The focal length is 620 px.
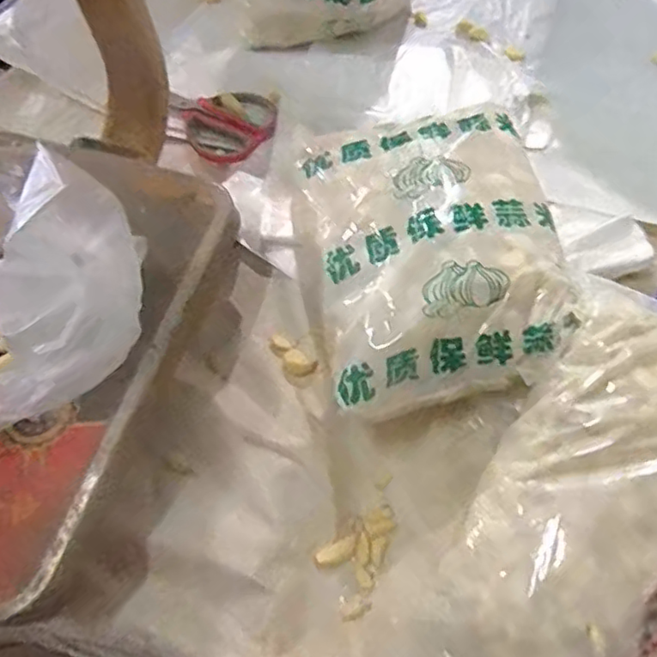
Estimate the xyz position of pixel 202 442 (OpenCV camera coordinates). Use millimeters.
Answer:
(-98, 89, 532)

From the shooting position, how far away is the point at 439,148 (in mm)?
526

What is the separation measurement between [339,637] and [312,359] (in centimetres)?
21.1

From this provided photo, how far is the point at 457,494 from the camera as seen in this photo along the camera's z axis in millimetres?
512

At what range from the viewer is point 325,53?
675 millimetres

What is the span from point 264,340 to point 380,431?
0.132m

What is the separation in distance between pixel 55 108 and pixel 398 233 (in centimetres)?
44.8

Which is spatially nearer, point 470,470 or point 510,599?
point 510,599

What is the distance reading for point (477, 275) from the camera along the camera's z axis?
1.503ft

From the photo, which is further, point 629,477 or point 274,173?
point 274,173

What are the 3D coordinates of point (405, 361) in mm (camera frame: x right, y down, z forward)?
(59, 24, 463)

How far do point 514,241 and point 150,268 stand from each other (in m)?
0.283

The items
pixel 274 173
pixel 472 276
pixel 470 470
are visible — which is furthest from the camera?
pixel 274 173

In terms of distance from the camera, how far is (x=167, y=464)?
20.61 inches

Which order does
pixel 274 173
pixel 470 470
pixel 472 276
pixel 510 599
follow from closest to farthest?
pixel 510 599 < pixel 472 276 < pixel 470 470 < pixel 274 173

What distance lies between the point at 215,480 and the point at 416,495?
16.1 centimetres

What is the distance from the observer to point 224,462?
52.8 centimetres

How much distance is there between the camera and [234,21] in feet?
2.301

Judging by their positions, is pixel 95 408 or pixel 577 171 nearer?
pixel 95 408

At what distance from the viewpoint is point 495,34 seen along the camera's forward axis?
705 millimetres

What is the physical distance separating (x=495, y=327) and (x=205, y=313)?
26.8cm

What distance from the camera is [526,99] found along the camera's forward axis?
62.0cm

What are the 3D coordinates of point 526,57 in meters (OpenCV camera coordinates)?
(0.237, -0.327, 0.691)
